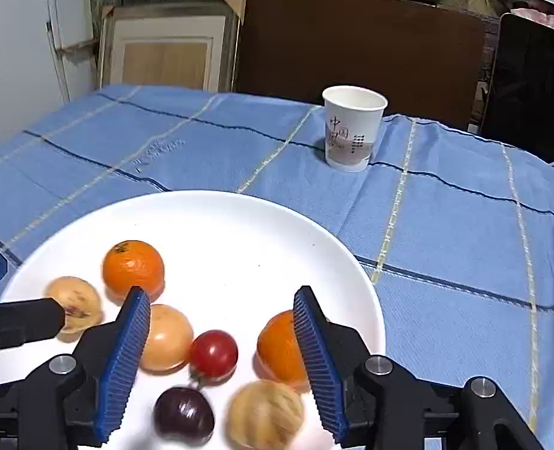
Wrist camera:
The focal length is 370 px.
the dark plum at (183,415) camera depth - 0.168 m
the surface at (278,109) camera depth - 0.540 m
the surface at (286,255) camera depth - 0.291 m
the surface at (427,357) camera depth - 0.237 m
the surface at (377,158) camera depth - 0.445 m
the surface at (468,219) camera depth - 0.362 m
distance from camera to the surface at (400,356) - 0.239 m
